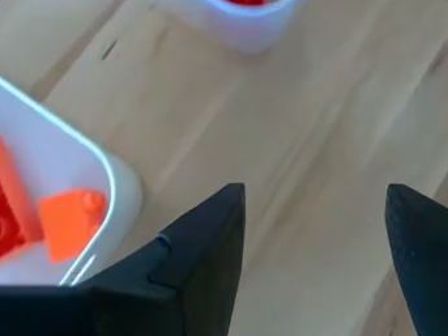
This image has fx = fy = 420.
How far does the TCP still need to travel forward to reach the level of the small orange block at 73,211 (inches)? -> That'd be 3.1 in.
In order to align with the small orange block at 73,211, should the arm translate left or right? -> Should be left.
